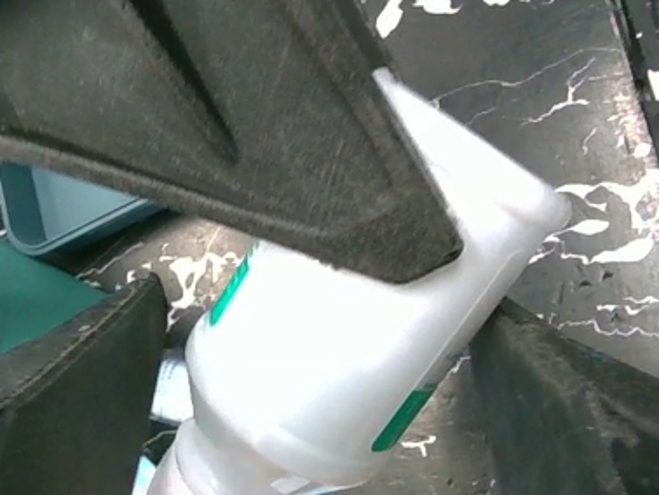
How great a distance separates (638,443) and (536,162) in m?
0.267

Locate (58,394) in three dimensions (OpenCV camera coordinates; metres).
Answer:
(-0.036, 0.020, 0.092)

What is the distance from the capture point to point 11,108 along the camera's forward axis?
0.357 feet

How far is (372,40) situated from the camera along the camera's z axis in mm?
143

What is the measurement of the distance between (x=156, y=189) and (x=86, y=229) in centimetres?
28.2

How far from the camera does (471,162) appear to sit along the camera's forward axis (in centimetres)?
10.2

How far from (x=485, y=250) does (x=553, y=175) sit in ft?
0.766

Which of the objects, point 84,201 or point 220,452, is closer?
point 220,452

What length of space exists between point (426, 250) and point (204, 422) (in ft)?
0.175

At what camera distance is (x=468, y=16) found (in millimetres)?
345

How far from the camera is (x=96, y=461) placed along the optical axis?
0.108 m

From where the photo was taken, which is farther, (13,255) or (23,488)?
(13,255)

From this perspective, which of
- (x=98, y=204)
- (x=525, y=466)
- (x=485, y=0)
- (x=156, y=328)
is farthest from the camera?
(x=98, y=204)

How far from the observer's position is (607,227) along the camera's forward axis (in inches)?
12.18

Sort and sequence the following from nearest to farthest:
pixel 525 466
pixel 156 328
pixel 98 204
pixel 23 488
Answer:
pixel 23 488, pixel 525 466, pixel 156 328, pixel 98 204

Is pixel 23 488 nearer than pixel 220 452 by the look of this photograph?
Yes

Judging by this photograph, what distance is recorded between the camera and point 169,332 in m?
0.369

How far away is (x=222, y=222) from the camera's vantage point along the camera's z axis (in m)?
0.106

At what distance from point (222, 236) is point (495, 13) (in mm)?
183

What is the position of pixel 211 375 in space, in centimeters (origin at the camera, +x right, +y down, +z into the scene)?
(-2.1, 2.2, 12.0)

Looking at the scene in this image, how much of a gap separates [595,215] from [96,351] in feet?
0.855

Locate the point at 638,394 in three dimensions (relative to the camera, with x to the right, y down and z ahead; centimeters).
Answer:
(3.9, 1.9, 8.8)

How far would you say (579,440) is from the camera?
0.088m
